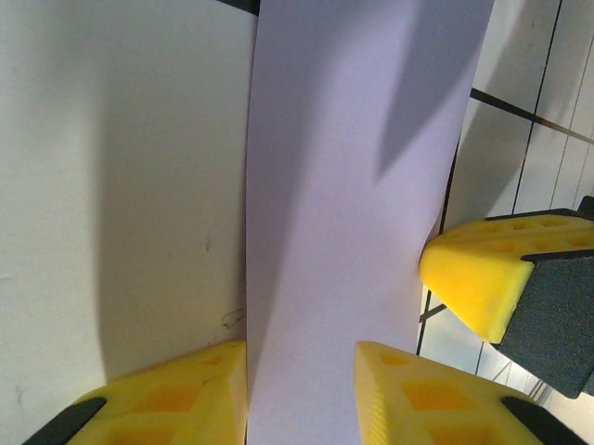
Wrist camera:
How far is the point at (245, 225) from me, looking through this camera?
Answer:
8.5 cm.
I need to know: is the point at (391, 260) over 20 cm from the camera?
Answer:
No.
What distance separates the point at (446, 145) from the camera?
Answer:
14.6 cm.
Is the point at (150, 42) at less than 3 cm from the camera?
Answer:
No.
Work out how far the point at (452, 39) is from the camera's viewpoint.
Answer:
13.1 cm.
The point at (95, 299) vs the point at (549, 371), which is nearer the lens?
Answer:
The point at (95, 299).
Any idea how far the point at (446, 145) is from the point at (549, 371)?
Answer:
9.0 cm.
